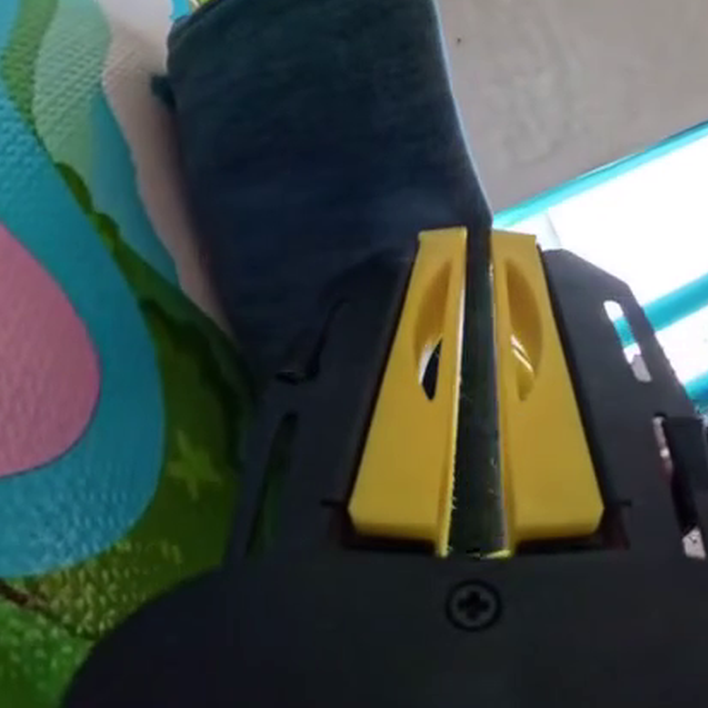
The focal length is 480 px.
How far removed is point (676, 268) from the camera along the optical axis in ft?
7.45

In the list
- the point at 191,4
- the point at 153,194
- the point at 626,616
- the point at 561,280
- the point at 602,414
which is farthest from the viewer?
the point at 191,4

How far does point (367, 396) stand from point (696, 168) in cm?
285.1

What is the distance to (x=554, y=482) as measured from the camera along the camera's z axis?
69mm

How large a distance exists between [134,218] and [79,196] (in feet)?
0.14

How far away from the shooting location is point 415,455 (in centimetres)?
7.7

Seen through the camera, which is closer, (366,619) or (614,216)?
(366,619)

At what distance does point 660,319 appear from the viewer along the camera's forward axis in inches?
90.38

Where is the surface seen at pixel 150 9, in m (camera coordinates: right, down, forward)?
(-0.204, -0.283, 0.346)

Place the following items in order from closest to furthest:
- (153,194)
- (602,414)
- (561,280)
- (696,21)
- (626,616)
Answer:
(626,616) → (602,414) → (561,280) → (153,194) → (696,21)

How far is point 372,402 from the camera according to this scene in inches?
3.34

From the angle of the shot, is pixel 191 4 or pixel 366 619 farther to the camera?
pixel 191 4

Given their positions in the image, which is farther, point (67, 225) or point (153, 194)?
point (153, 194)

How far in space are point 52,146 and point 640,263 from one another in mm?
2749

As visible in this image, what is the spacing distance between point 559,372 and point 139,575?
7.75 inches

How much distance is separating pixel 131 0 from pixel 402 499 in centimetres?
43.9

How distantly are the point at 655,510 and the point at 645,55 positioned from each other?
2.66 metres

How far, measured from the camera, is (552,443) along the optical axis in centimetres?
7.3

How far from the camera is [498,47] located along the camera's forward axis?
1936 mm

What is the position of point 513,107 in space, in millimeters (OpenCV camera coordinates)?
(750, -1192, 2039)

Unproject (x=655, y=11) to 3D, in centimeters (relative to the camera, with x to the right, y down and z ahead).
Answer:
(147.8, -169.5, 166.0)

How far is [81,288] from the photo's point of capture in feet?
0.74

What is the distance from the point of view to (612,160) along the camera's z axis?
2034 millimetres
